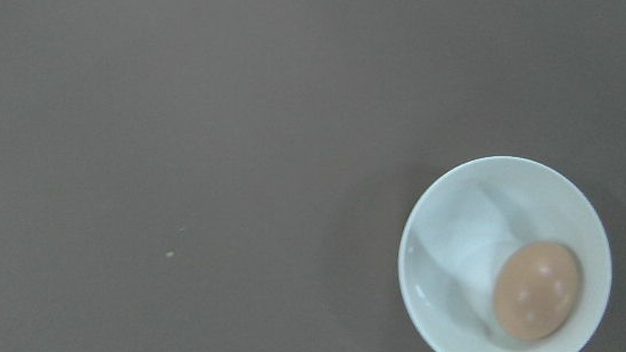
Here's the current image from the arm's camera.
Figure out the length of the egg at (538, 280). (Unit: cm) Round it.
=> 6 centimetres
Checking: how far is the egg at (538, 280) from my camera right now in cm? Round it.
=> 30 centimetres
